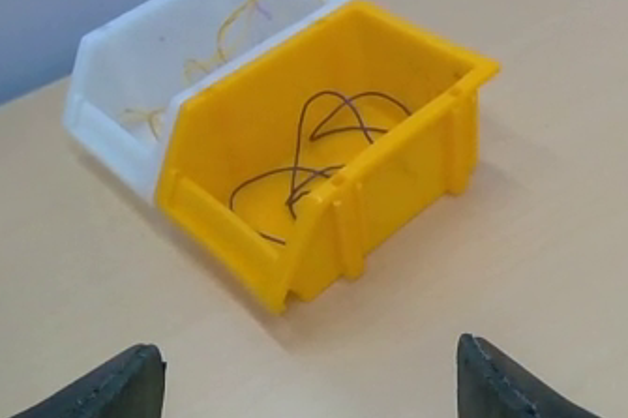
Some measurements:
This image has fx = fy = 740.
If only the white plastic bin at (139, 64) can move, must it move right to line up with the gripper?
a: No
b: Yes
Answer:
b
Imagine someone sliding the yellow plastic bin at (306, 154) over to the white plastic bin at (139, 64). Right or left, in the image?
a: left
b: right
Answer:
a
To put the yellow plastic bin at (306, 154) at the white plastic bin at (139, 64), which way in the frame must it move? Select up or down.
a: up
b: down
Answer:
a
